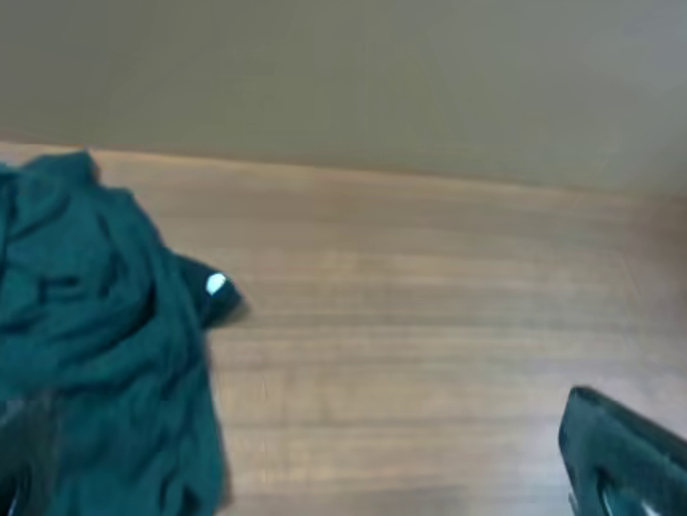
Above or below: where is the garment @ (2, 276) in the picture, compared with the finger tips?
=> The garment @ (2, 276) appears above the finger tips in the picture.
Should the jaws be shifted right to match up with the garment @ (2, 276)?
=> No
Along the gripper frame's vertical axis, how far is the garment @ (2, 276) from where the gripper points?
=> Move the gripper 13.4 cm down.
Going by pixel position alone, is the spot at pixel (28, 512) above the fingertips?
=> No.
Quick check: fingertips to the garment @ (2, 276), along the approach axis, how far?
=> The garment @ (2, 276): 26.6 cm.
